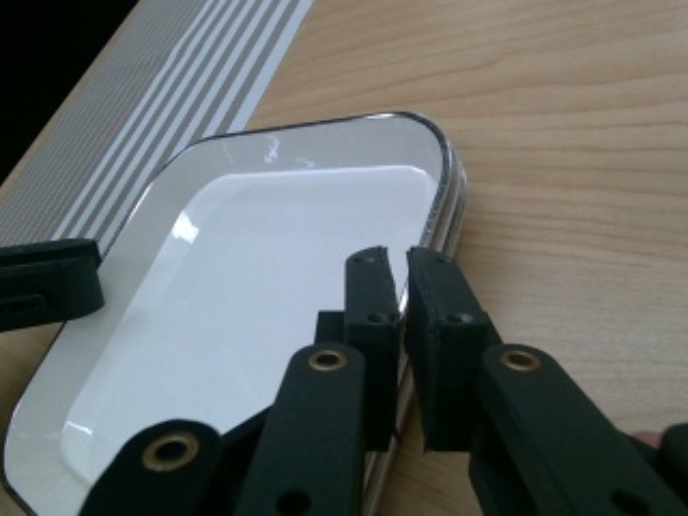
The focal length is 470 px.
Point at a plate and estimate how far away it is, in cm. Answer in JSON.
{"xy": [269, 201], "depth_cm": 19.9}
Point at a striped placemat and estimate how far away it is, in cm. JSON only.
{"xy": [170, 93], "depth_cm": 33.8}
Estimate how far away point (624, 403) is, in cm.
10.6
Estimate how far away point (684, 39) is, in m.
0.145
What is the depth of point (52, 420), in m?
0.182
